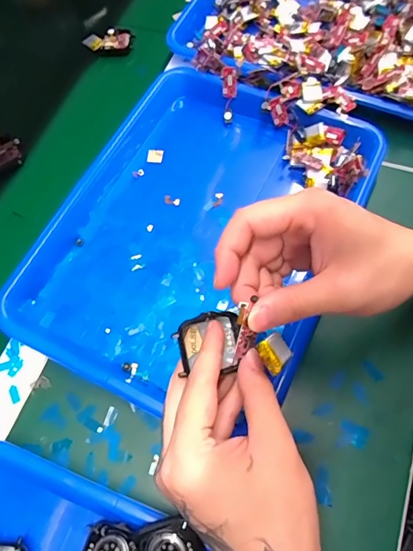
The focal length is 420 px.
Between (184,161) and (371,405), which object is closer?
(371,405)

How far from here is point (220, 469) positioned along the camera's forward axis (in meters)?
0.20

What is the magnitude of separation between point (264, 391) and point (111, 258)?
0.21 m

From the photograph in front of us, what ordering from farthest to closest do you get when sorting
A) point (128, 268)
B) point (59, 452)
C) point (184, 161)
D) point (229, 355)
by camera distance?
1. point (184, 161)
2. point (128, 268)
3. point (59, 452)
4. point (229, 355)

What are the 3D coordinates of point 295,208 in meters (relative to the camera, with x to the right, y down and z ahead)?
(0.050, -0.037, 0.234)

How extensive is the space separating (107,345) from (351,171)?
26.9cm

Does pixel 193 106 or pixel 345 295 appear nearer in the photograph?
pixel 345 295

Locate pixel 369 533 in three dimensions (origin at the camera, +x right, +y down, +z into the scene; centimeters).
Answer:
(11.4, 18.1, 29.4)

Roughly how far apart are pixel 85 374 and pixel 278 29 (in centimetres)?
43.7

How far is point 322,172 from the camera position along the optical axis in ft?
1.31

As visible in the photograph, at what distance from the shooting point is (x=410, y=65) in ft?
1.42

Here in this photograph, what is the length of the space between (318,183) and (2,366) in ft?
1.09

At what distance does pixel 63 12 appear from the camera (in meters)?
1.18

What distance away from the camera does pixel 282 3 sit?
500mm

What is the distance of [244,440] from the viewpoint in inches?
8.68

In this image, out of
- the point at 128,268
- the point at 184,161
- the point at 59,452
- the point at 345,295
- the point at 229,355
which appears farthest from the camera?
the point at 184,161

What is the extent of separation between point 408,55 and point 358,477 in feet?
1.34

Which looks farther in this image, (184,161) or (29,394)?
(184,161)

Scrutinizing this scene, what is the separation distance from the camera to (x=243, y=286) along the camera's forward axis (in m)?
0.25

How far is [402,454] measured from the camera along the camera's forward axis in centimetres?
31.9

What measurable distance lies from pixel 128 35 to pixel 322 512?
21.37 inches

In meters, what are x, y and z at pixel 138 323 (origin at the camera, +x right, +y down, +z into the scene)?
(-0.060, 0.041, 0.360)

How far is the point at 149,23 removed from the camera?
1453mm
